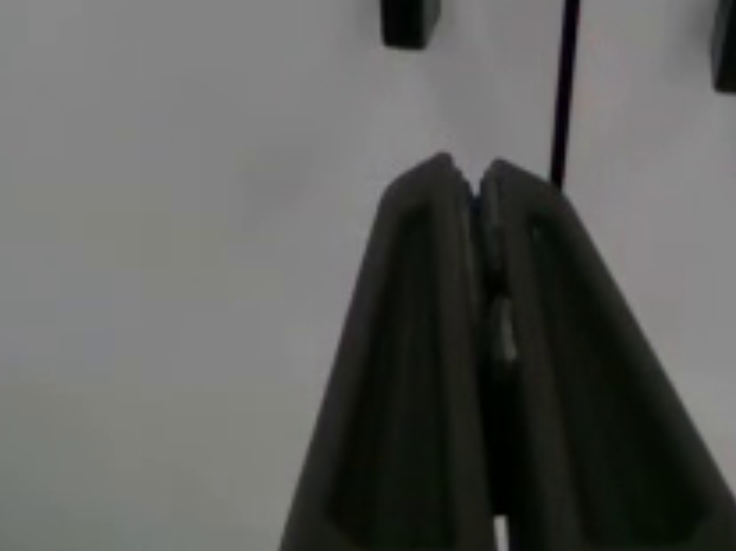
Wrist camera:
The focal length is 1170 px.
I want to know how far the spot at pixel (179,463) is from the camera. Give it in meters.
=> 0.419m
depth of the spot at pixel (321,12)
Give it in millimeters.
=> 273mm
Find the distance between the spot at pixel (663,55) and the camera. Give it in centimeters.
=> 26.0cm
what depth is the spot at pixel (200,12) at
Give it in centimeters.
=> 28.0cm
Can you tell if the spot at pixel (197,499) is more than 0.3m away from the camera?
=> yes
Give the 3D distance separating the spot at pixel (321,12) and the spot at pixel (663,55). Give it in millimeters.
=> 80mm
